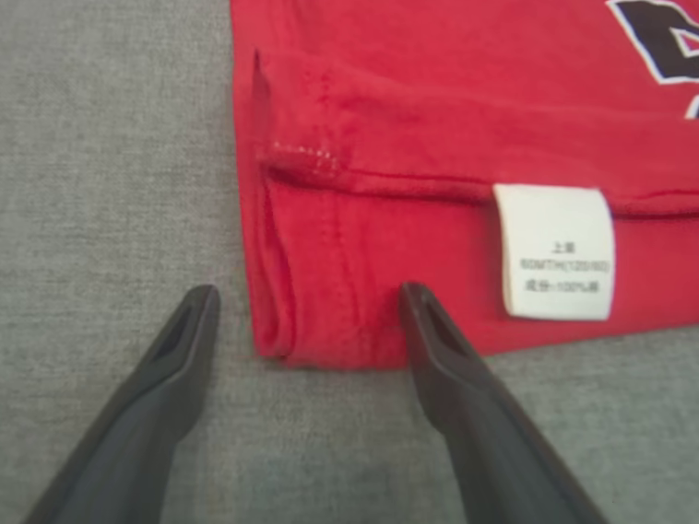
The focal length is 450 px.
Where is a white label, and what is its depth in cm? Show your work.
Position in the image: (557, 218)
Opposite edges: (554, 186), (554, 319)
Size in pixels = 319 - 186 = 133 px
Real size ≈ 3.2 cm
Distance from the camera = focal length * real size / size in pixels = 450 * 3.2 / 133 = 10.8 cm
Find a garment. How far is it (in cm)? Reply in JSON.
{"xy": [651, 57], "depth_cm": 15.3}
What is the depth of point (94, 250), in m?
0.10
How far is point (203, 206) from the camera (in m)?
0.11
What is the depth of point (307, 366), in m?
0.10
